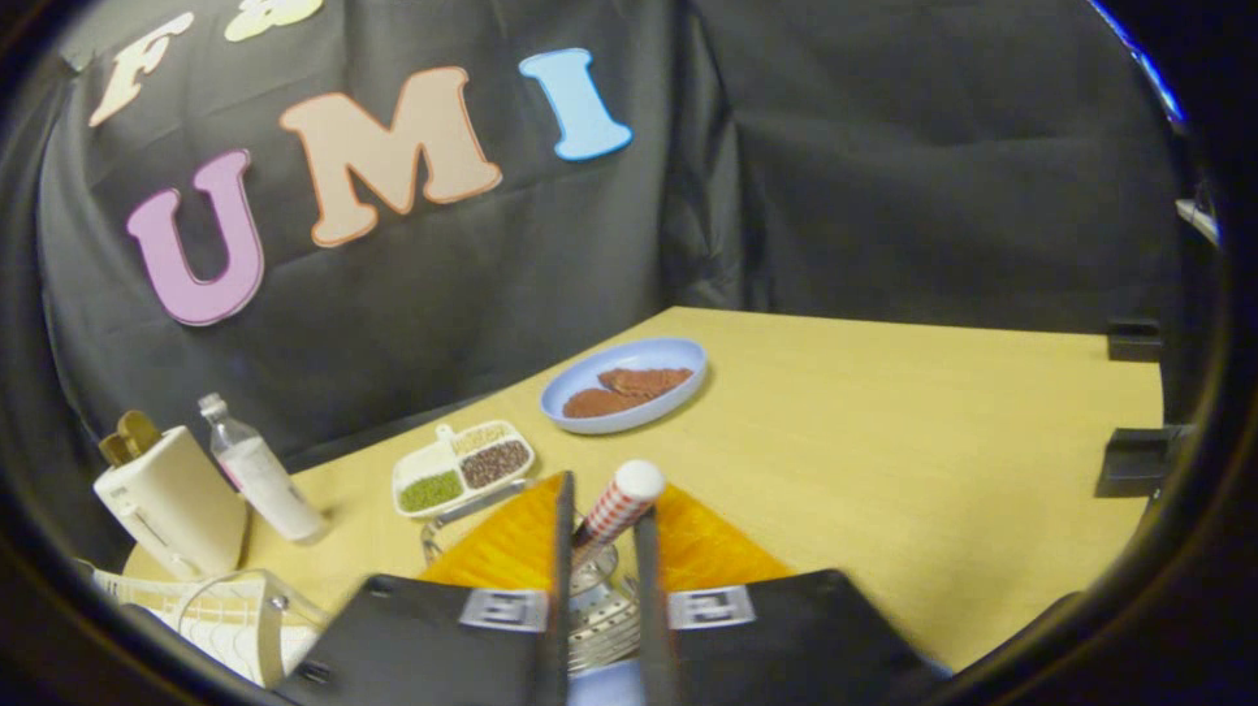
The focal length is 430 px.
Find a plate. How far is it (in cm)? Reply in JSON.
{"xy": [653, 353], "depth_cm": 55.0}
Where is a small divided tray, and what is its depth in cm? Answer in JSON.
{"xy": [457, 457], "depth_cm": 42.4}
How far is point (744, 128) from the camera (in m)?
0.964
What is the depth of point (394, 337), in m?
0.690
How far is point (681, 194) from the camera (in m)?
0.933
